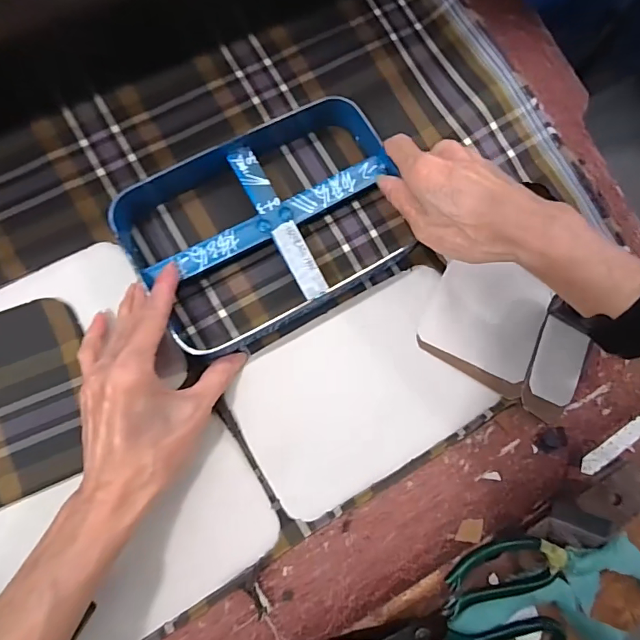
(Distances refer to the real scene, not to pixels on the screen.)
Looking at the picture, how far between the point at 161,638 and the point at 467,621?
23.0 cm

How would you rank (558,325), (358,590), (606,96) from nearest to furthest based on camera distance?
(358,590) → (558,325) → (606,96)

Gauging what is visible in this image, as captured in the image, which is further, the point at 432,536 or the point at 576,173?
the point at 576,173

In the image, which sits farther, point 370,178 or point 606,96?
point 606,96

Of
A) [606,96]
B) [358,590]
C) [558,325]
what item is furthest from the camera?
[606,96]

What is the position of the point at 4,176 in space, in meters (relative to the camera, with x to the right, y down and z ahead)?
(-0.246, -0.112, 0.369)

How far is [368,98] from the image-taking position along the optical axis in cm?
38.0

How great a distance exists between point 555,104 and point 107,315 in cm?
43.2

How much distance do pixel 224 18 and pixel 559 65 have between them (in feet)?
1.010

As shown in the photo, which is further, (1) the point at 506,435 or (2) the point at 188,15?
(2) the point at 188,15

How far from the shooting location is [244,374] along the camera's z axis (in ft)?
1.127

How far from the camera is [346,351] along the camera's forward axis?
35.1 cm

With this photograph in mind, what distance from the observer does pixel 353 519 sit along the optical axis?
12.84 inches

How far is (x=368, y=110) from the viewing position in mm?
377

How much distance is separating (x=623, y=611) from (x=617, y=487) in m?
0.103

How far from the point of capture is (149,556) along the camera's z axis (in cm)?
31.9

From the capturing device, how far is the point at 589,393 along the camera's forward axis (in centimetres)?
34.6

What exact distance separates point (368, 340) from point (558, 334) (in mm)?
158

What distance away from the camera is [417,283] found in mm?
353

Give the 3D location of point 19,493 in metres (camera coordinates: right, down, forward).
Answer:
(-0.209, 0.122, 0.323)

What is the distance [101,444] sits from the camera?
0.272 metres

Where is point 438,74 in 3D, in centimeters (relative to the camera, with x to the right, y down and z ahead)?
(10.5, -21.4, 38.2)

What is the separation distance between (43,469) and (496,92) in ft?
1.520
